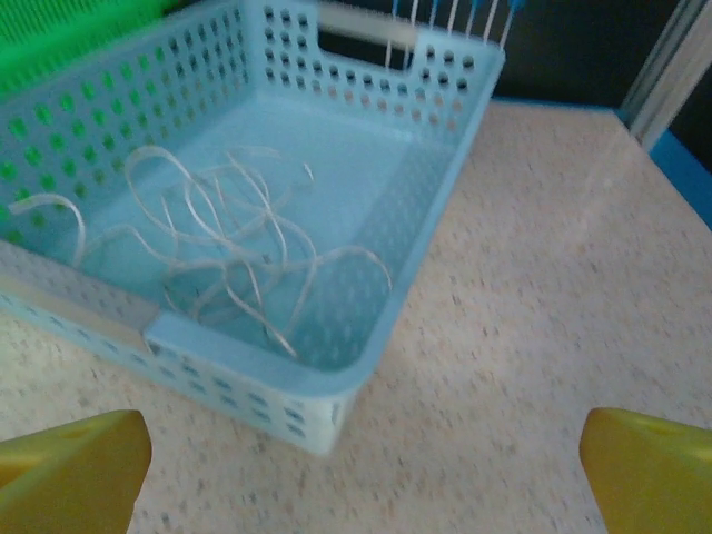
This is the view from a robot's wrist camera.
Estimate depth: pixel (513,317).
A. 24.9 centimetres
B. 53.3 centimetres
A.
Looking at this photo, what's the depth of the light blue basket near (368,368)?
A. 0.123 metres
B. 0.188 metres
A.
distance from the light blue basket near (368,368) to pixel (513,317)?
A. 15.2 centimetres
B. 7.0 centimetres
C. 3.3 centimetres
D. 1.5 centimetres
A.
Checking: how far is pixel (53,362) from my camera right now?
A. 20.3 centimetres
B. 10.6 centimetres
A.
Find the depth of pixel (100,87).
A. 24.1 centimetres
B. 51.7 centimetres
A.
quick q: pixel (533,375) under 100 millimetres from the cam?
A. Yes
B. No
B.
